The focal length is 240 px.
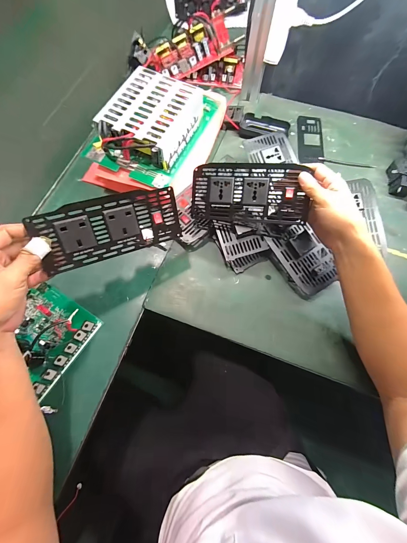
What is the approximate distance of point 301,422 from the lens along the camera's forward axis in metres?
0.608

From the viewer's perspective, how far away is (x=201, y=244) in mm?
473

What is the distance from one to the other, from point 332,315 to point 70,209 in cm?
42.5

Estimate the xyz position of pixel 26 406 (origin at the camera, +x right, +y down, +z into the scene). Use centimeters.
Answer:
(-20.7, 15.8, 28.3)

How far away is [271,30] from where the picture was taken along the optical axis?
45.5cm

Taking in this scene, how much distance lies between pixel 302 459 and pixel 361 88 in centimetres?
80.2

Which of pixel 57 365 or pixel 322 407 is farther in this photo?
pixel 322 407

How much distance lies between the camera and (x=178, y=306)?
0.435 metres

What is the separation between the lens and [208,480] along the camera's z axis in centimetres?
41.3

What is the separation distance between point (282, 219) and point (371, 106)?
1.376 ft

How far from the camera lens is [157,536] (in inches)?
17.14

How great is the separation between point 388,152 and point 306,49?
0.292m

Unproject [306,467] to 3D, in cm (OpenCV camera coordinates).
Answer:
(20.2, 38.3, 47.4)

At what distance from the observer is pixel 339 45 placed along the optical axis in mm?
491

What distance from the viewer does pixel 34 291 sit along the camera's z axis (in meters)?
0.432

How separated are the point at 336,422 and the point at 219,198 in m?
0.539

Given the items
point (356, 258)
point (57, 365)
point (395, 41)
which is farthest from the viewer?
point (395, 41)

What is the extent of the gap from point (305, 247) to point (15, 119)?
667 millimetres

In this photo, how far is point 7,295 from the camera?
253mm

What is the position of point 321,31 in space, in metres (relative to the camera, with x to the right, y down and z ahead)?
(0.239, -0.484, 0.490)

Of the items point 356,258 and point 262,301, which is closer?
point 356,258

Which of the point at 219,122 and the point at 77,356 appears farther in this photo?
the point at 219,122

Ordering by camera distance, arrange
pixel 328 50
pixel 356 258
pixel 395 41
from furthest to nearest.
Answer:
pixel 328 50 → pixel 395 41 → pixel 356 258
